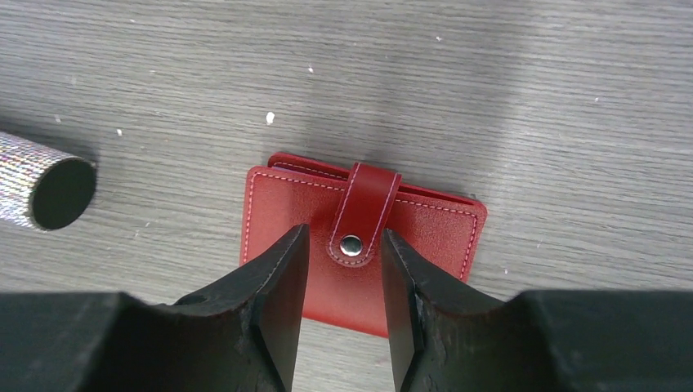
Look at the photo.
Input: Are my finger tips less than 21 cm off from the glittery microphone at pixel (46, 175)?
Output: Yes
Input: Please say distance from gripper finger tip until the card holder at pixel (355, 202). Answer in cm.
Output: 1.6
